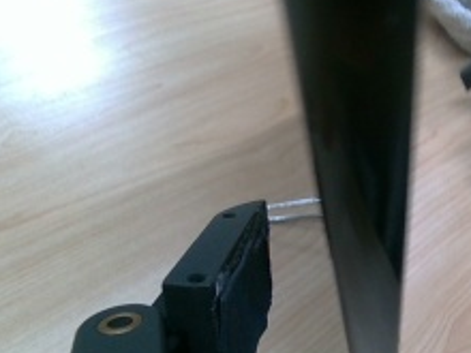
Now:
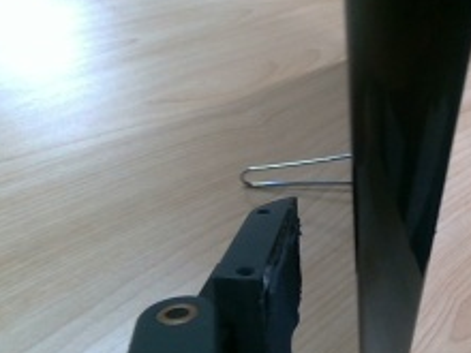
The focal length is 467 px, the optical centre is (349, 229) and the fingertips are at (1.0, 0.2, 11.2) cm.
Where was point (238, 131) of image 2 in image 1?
[255, 169]
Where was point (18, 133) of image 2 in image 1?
[66, 182]
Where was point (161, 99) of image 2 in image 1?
[186, 141]
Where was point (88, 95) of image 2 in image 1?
[123, 142]
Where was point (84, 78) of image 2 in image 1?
[118, 125]
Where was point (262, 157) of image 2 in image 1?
[276, 192]
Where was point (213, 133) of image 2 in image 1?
[232, 172]
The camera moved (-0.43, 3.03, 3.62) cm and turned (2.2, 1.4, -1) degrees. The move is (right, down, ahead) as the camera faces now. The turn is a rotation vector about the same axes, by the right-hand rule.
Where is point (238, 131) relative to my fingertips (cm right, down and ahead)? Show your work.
Same point in image 1: (255, 169)
Lens distortion: small
Corrected for the turn = (255, 169) rotated by (-2.2, -1.4, 1) degrees = (244, 185)
Shift in y = 185 - 131 = 54 px
Pixels from centre = 185 - 229 = -44 px
Depth = (focal length * move down - pixels from centre * move ahead) / shift = (467 * 3.03 - (-44) * 3.62) / 54 = (1415.01 - (-159.28)) / 54 = 1574.29 / 54 = 29.2 cm
Right of the camera = (x - centre x) * depth / focal length = (238 - 349) * 29.2 / 467 = -6.9 cm
Down from the camera = (y - centre y) * depth / focal length = (131 - 229) * 29.2 / 467 = -6.1 cm
From the fingertips = (right, down, depth) - fingertips = (-6.9, -6.1, 29.2) - (1.0, 0.2, 11.2) = (-7.9, -6.3, 18.0) cm
If I closed now, would that point be between the fingertips? no
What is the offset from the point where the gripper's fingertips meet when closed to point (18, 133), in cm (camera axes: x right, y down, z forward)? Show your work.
Same point in image 1: (66, 182)
Lens distortion: small
Corrected for the turn = (66, 182) rotated by (-2.2, -1.4, 1) degrees = (52, 194)
Shift in y = 194 - 133 = 61 px
Pixels from centre = 194 - 229 = -35 px
Depth = (focal length * move down - pixels from centre * move ahead) / shift = (467 * 3.03 - (-35) * 3.62) / 61 = (1415.01 - (-126.7)) / 61 = 1541.71 / 61 = 25.3 cm
Right of the camera ~ -18.1 cm
Down from the camera ~ -5.3 cm
From the fingertips = (right, down, depth) - fingertips = (-18.1, -5.3, 25.3) - (1.0, 0.2, 11.2) = (-19.1, -5.5, 14.1) cm
If I closed now, would that point be between the fingertips? no
